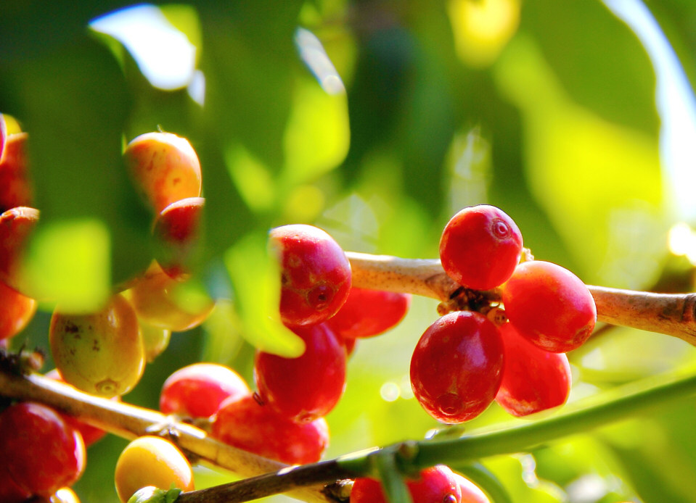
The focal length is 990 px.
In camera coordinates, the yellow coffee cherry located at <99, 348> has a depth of 126 mm.
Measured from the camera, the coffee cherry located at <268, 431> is 135 mm away.
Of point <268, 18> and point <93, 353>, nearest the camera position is point <93, 353>.
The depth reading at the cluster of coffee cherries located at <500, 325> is 124 mm.
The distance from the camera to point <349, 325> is 135 mm.
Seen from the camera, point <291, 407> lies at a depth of 129 mm.
